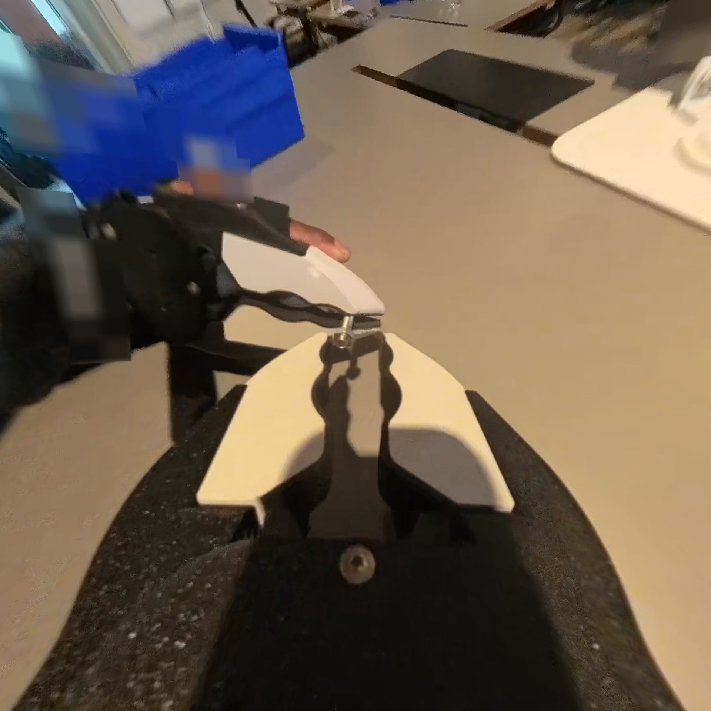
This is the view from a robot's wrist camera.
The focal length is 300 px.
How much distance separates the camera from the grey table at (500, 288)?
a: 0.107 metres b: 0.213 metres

b: 0.213 metres

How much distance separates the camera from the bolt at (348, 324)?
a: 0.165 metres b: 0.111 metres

a: 0.165 metres

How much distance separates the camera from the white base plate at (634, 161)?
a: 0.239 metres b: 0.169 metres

a: 0.239 metres

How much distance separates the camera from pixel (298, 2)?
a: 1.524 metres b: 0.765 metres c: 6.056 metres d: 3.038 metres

d: 3.038 metres

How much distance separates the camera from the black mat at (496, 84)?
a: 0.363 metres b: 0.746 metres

a: 0.363 metres

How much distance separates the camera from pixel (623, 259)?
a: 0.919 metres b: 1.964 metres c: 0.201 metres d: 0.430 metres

c: 0.201 metres

